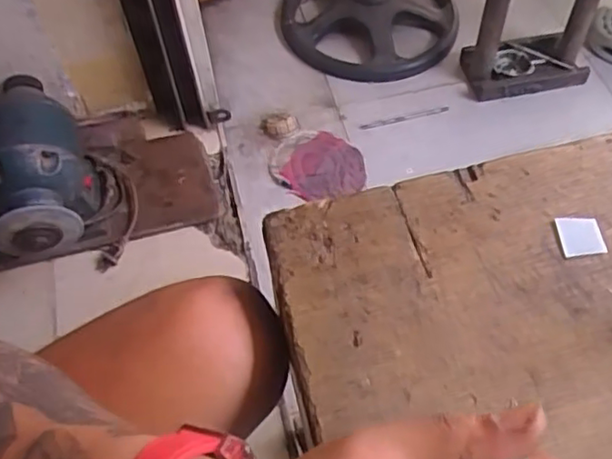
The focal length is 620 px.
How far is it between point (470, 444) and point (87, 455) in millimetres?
172

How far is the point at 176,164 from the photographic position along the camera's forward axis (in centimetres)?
107.6

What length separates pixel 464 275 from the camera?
379 millimetres

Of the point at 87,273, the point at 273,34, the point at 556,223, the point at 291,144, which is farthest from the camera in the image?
the point at 273,34

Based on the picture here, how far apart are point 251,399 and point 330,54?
1.174 m

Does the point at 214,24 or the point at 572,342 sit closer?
the point at 572,342

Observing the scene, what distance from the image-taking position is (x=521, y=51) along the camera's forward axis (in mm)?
1340

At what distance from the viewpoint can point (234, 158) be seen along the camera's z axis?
1.322 meters

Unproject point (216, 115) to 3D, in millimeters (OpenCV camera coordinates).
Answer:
(-158, -206, 1125)

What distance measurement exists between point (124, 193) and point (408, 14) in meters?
0.809

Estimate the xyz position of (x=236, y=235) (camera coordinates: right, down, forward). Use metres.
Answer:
(-0.109, 0.008, 1.019)

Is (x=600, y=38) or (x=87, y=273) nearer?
(x=87, y=273)

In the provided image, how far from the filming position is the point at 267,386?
406 millimetres

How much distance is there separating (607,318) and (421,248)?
4.65 inches

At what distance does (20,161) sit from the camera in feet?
2.830

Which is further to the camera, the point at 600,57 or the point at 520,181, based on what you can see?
the point at 600,57

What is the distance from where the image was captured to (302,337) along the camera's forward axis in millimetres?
366

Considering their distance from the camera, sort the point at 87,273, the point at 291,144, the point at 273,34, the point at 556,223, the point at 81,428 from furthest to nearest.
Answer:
the point at 273,34 > the point at 291,144 > the point at 87,273 > the point at 556,223 > the point at 81,428

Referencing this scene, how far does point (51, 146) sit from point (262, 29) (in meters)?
0.806

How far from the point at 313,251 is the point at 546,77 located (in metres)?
1.100

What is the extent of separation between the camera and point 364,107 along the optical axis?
4.496 feet

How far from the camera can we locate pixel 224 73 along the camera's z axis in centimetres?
149.8

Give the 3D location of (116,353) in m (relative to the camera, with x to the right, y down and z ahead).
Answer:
(-0.112, 0.073, 0.390)
